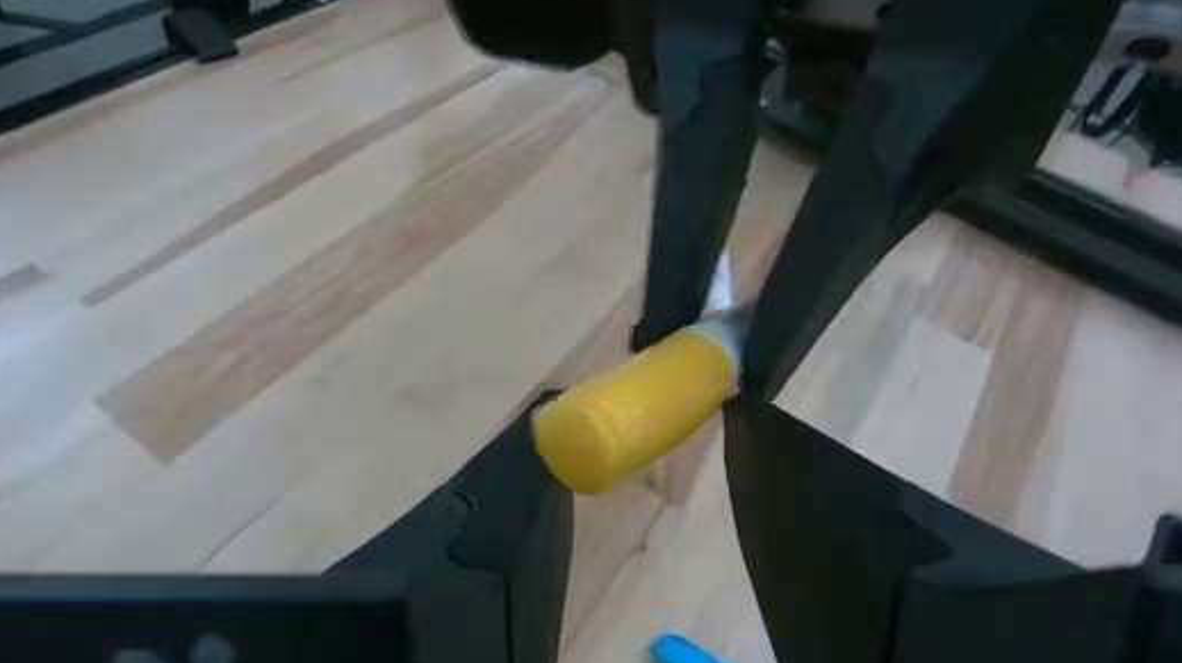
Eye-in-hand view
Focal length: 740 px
> After applying np.flipud to the image, which would appear higher, the blue marker near <679, 657> or the yellow cap near <625, 418>?
the blue marker
> Sorting items by how far they are from the camera, closest first, does the yellow cap near <625, 418> come after the blue marker near <679, 657>?
no
